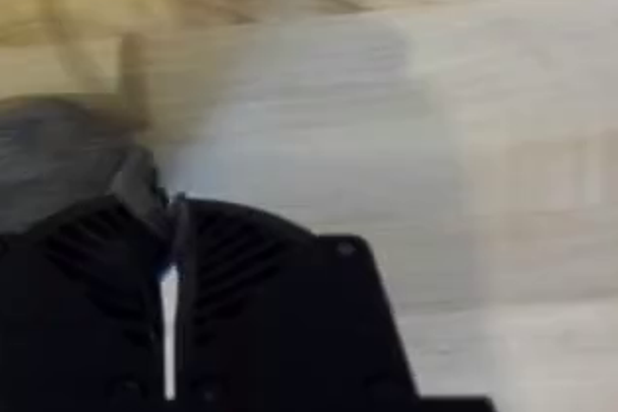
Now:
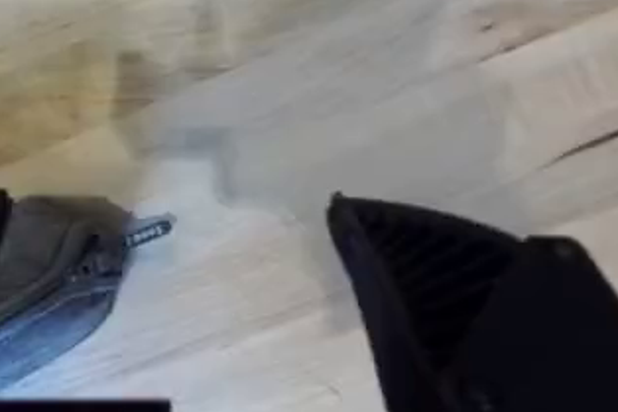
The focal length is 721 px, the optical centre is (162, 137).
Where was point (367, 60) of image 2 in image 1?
[544, 50]
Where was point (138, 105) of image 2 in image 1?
[231, 20]
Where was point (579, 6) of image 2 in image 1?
out of view
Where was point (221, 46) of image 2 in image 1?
out of view
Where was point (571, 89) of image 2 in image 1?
out of view
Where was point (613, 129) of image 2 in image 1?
out of view
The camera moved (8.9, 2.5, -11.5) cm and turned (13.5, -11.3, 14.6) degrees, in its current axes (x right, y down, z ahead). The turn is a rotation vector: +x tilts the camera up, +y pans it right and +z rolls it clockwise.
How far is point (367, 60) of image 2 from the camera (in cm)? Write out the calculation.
In image 1: (544, 50)
Lens distortion: small
Corrected for the turn = (544, 50) rotated by (-13.5, 11.3, -14.6) degrees = (722, 95)
Disparity in x = 722 − 367 = 355 px
Pixels from centre = 722 − 162 = 560 px
Depth = (focal length × move right − pixels from centre × move ahead) ÷ disparity = (721 × 8.9 − 560 × (-11.5)) ÷ 355 = (6416.9 − (-6440)) ÷ 355 = 12856.9 ÷ 355 = 36.2 cm
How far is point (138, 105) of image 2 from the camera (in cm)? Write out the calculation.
In image 1: (231, 20)
Lens distortion: small
Corrected for the turn = (231, 20) rotated by (-13.5, 11.3, -14.6) degrees = (365, 156)
Disparity in x = 365 − 138 = 227 px
Pixels from centre = 365 − 162 = 203 px
Depth = (focal length × move right − pixels from centre × move ahead) ÷ disparity = (721 × 8.9 − 203 × (-11.5)) ÷ 227 = (6416.9 − (-2334.5)) ÷ 227 = 8751.4 ÷ 227 = 38.6 cm
